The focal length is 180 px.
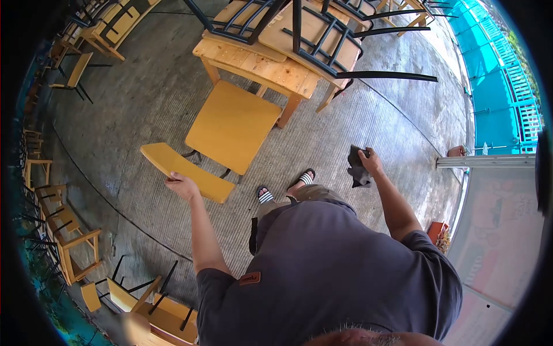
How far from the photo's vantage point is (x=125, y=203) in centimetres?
120.5

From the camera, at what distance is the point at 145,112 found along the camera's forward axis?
1209 millimetres

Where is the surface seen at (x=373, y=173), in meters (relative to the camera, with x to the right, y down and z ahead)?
(0.322, 0.004, 0.555)

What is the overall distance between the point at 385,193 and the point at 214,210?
4.089 feet

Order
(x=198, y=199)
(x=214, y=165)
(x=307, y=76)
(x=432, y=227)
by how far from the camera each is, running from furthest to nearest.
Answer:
1. (x=432, y=227)
2. (x=214, y=165)
3. (x=307, y=76)
4. (x=198, y=199)

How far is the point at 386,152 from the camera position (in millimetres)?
1505

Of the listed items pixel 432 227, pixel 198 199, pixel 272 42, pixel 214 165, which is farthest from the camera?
pixel 432 227

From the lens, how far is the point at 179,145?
1261 millimetres

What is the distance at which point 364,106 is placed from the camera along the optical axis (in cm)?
147.3

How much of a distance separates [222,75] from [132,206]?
148.5 cm

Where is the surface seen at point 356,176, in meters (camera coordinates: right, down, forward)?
(0.317, 0.017, 0.687)

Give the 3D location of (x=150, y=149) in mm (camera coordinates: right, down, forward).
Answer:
(-484, -84, 525)

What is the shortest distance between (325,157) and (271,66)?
0.92m

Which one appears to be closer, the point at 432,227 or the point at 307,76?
the point at 307,76

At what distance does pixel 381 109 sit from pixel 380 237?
1.70 m

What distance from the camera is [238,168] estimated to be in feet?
3.04

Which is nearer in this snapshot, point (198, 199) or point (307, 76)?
point (198, 199)

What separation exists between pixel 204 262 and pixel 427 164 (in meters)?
2.31

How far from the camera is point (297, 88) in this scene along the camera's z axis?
65.9cm

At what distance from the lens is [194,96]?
127.2 centimetres

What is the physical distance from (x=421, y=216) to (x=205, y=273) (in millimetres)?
2281

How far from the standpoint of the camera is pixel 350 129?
1.44 meters
